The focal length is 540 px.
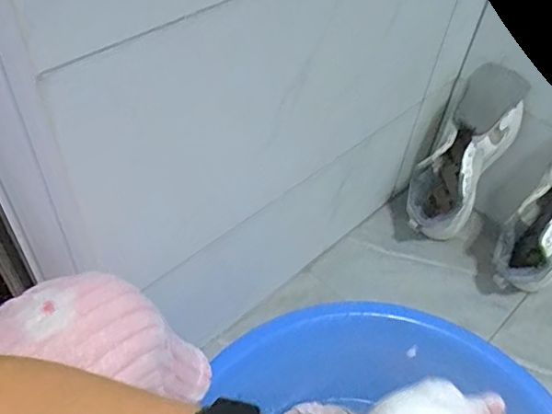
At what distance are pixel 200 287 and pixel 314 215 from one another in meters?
0.226

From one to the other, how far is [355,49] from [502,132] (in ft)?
1.185

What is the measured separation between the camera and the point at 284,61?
534 millimetres

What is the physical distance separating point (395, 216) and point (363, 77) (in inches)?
16.35

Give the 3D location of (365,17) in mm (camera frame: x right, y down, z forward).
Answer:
(100, -211, 599)

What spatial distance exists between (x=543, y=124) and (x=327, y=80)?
45.7 cm

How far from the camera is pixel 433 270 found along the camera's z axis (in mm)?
947

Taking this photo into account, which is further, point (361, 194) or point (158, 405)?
point (361, 194)

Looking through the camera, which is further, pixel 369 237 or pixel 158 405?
pixel 369 237

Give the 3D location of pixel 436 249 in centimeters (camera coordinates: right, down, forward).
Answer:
(29.3, 7.8, 97.8)

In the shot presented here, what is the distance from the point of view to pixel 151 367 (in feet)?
1.114

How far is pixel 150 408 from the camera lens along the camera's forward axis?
10.11 inches

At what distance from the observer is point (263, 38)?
1.614ft

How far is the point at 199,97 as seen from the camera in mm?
494

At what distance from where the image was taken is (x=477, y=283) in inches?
36.86

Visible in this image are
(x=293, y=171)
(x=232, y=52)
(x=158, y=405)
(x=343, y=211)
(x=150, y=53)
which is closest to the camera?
(x=158, y=405)

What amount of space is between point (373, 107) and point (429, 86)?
15.5 centimetres

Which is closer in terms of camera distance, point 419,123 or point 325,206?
point 325,206

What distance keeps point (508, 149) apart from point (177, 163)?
626mm

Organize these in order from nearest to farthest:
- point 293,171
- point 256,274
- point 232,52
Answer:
point 232,52, point 293,171, point 256,274

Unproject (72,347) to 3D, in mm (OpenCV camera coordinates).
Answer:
(-116, 80, 307)

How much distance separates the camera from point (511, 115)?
83.9cm

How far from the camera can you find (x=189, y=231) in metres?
0.608
